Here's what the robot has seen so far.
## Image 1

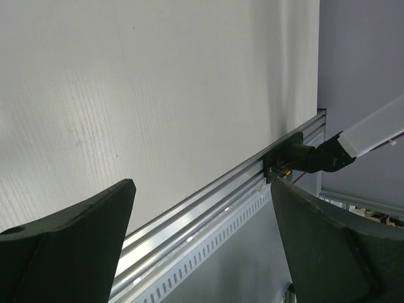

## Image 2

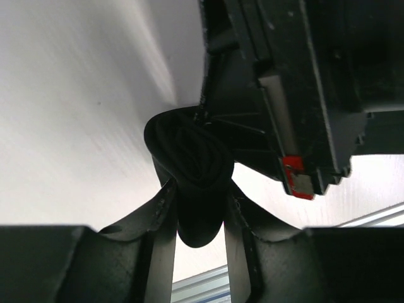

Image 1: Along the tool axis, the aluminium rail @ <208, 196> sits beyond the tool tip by thirteen centimetres.
